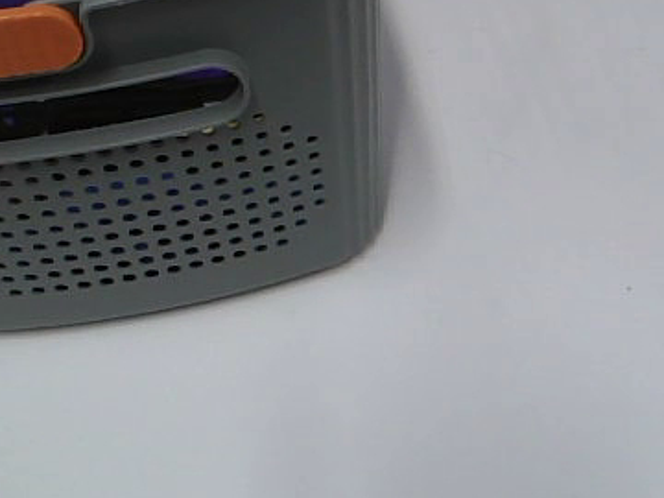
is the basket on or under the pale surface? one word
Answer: on
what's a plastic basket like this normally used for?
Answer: holding and carrying things
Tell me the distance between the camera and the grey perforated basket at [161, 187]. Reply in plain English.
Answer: The grey perforated basket at [161, 187] has a depth from the camera of 376 mm.
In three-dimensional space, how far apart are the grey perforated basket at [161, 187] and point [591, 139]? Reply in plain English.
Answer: distance from the grey perforated basket at [161, 187] to point [591, 139] is roughly 248 mm
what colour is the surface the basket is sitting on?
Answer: white
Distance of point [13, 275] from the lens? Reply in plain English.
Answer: From the viewpoint of this photo, point [13, 275] is 408 mm away.
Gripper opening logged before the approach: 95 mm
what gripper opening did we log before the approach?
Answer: 95 mm
